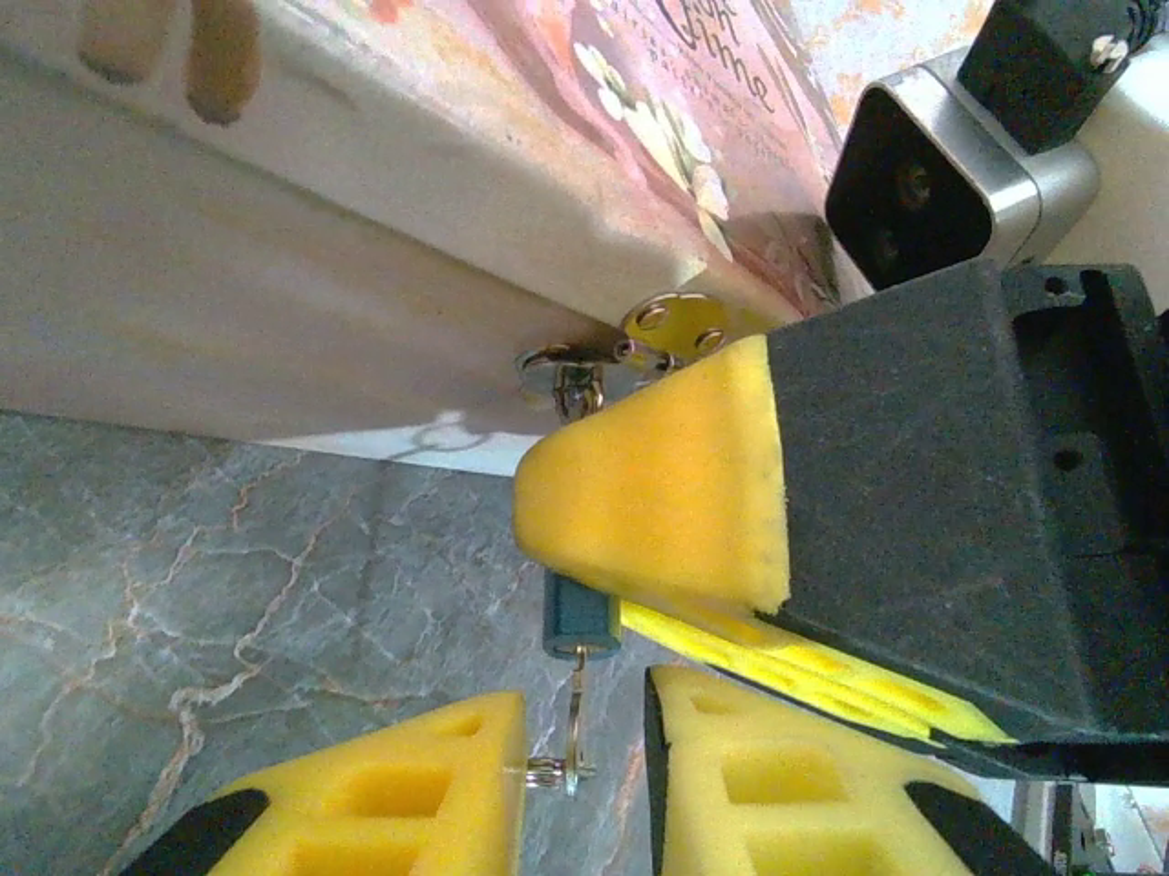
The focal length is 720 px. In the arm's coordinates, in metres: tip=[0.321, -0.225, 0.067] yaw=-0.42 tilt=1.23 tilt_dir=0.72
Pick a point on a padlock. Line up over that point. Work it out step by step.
Padlock: at (572, 615)
Going straight down, the gripper lands at: (584, 705)
Gap right in the picture ≈ -0.002 m
Gap up in the picture ≈ 0.012 m
Picture right, in the arm's axes = (cos(yaw), sin(yaw)) = (cos(-0.42), sin(-0.42)) = (0.913, -0.408)
Picture up, in the arm's axes = (-sin(yaw), cos(yaw)) = (0.408, 0.913)
Move = gap right * picture right + gap up * picture up = -0.002 * (0.913, -0.408) + 0.012 * (0.408, 0.913) = (0.003, 0.012) m
Target = tip + move = (0.321, -0.225) + (0.003, 0.012) = (0.324, -0.213) m
Distance to move = sqrt(0.003^2 + 0.012^2) = 0.012 m
Lined up to begin with (within 0.02 m)? 0.012 < 0.02, so yes
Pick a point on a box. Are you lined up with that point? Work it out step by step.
Box: at (368, 238)
Going straight down, the gripper lands at: (584, 705)
Gap right in the picture ≈ -0.047 m
Gap up in the picture ≈ 0.044 m
Picture right, in the arm's axes = (cos(yaw), sin(yaw)) = (cos(-0.42), sin(-0.42)) = (0.913, -0.408)
Picture up, in the arm's axes = (-sin(yaw), cos(yaw)) = (0.408, 0.913)
Move = gap right * picture right + gap up * picture up = -0.047 * (0.913, -0.408) + 0.044 * (0.408, 0.913) = (-0.025, 0.059) m
Target = tip + move = (0.321, -0.225) + (-0.025, 0.059) = (0.296, -0.166) m
Distance to move = sqrt((-0.025)^2 + 0.059^2) = 0.064 m
Lined up (within 0.02 m)? 0.064 >= 0.02, so no
